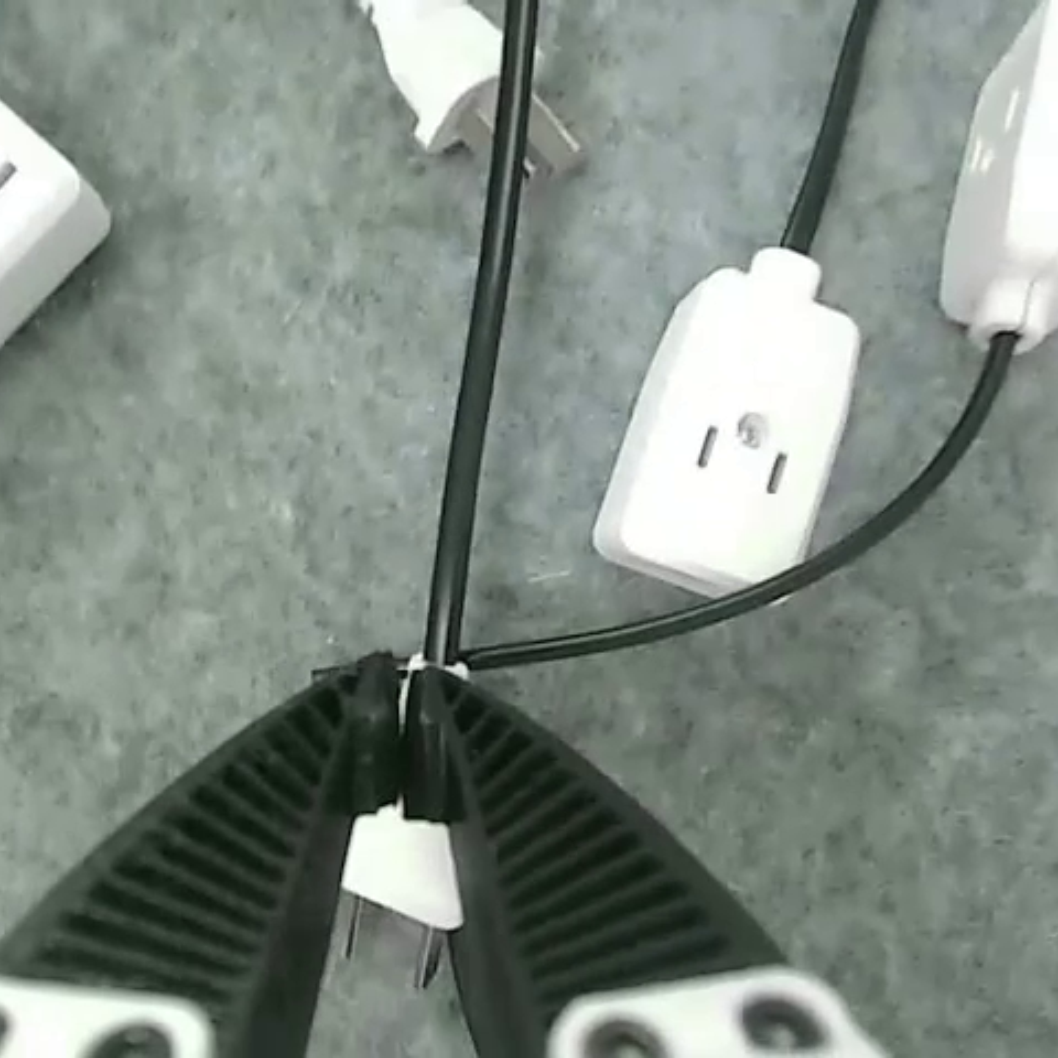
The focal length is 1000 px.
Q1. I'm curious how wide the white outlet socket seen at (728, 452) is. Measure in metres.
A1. The physical width of the white outlet socket seen at (728, 452) comes out to 0.032 m.

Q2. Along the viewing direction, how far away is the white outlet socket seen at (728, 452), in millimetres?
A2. The white outlet socket seen at (728, 452) appears at a camera distance of 155 mm.

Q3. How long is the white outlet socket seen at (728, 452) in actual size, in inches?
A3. The longest side of the white outlet socket seen at (728, 452) is approximately 2.2 in.

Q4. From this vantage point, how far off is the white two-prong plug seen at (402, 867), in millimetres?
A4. The range from the camera to the white two-prong plug seen at (402, 867) is 137 mm.

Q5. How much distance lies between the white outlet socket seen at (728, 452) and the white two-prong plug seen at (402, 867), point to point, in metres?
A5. Between the white outlet socket seen at (728, 452) and the white two-prong plug seen at (402, 867), the distance is 0.078 m.

